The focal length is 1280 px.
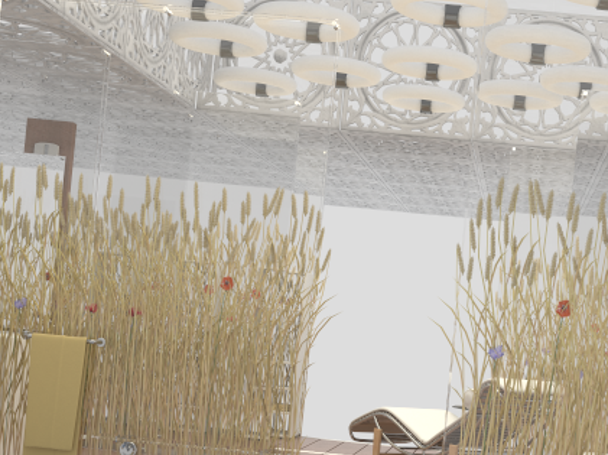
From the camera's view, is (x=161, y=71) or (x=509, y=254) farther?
(x=161, y=71)

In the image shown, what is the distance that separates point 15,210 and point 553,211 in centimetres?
302

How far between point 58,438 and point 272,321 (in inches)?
48.7

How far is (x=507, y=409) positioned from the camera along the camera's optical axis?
5.15 metres

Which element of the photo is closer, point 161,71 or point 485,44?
point 485,44

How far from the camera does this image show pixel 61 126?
6.88 metres

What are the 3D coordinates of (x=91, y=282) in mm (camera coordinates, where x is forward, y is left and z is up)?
(6787, 1085, -289)

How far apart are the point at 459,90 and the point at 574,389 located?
6.83m

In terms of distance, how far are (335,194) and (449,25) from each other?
945 cm

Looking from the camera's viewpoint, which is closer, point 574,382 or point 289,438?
point 574,382

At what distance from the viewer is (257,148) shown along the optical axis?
6.70 meters

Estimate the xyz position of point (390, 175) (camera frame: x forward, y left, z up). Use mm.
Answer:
(14743, -996, 594)

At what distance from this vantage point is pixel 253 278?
6.65m

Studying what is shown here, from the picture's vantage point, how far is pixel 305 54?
22.0 feet

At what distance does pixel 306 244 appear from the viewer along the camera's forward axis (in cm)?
662

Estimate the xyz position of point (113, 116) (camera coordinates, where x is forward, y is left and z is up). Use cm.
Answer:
(684, 97, 57)

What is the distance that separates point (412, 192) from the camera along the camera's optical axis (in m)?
16.3

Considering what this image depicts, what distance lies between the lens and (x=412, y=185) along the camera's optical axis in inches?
609

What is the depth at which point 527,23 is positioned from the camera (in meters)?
5.27

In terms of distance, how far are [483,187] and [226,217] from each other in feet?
6.05

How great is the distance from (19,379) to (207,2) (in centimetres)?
316
